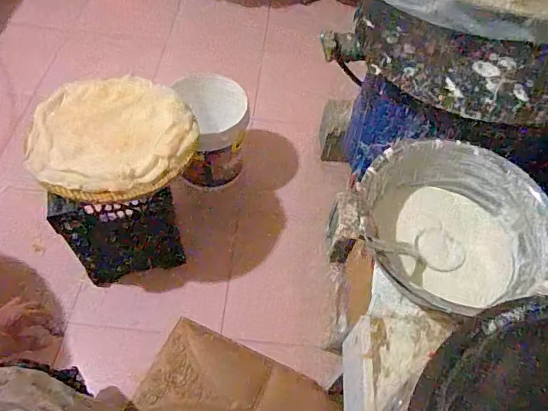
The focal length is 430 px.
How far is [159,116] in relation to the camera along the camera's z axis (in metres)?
1.275

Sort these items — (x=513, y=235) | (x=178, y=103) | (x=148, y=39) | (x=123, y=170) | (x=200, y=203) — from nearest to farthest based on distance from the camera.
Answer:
(x=513, y=235), (x=123, y=170), (x=178, y=103), (x=200, y=203), (x=148, y=39)

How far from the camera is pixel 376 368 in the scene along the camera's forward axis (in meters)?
0.846

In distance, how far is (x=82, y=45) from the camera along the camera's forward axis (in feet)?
7.784

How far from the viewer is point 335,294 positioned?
1.507 metres

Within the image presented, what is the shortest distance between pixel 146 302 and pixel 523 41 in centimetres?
133.4

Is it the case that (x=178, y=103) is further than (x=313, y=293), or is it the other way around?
(x=313, y=293)

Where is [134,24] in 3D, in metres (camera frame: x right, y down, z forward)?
(-0.763, -0.987, 2.382)

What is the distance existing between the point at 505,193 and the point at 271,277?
2.759 ft

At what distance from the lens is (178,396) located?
1.311 m

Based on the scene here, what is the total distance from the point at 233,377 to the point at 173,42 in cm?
181.6

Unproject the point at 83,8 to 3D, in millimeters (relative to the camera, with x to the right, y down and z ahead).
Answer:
(-1040, -1071, 2375)

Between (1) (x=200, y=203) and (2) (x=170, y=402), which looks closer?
(2) (x=170, y=402)

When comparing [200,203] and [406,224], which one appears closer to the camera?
[406,224]

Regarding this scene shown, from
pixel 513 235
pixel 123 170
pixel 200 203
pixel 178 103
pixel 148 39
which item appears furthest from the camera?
pixel 148 39

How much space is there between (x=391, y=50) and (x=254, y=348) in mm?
968

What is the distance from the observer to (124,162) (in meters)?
1.175

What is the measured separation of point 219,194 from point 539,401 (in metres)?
1.318

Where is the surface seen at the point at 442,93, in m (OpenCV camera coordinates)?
(0.386, -0.257, 0.991)

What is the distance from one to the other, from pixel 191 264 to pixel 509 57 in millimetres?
1160

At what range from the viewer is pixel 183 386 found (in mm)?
1329

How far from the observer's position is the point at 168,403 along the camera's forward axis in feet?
4.264

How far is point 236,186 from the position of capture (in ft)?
5.723
